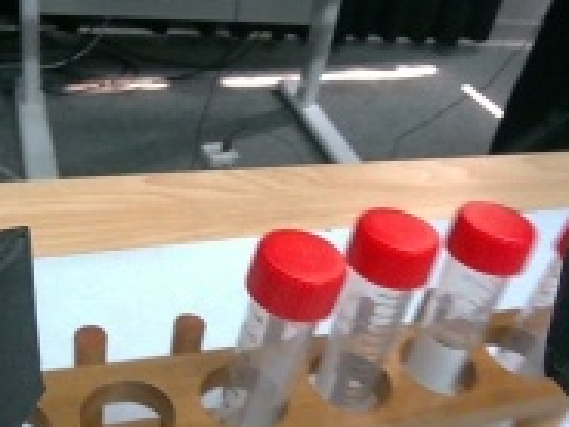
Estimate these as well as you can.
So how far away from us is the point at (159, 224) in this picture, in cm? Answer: 39.4
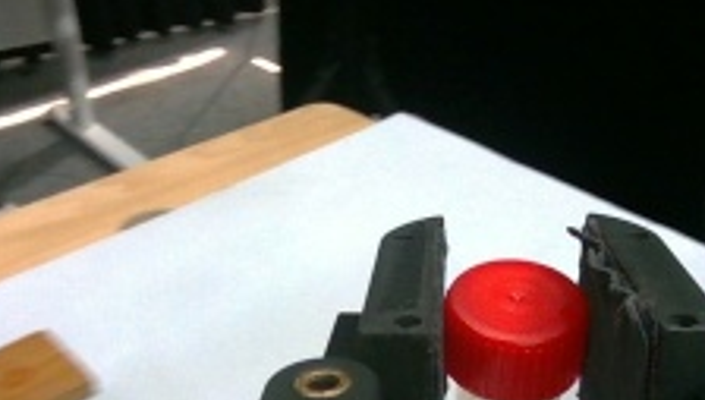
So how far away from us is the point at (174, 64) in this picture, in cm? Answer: 230.0
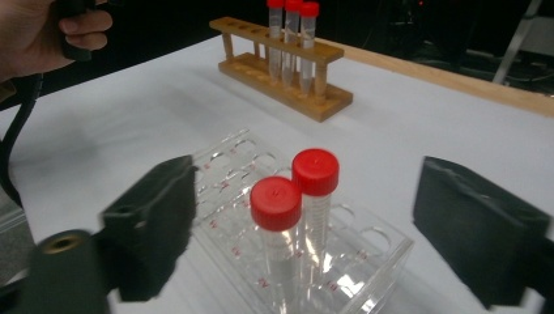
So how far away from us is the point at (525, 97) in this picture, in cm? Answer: 41.2
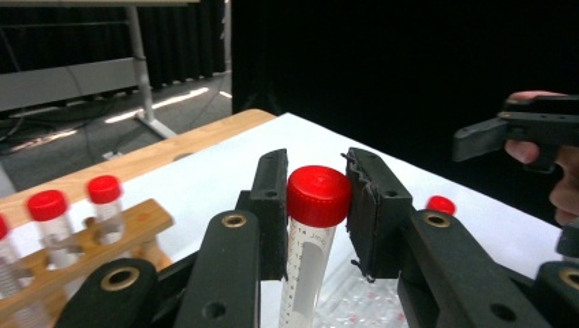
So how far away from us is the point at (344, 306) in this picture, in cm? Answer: 28.2
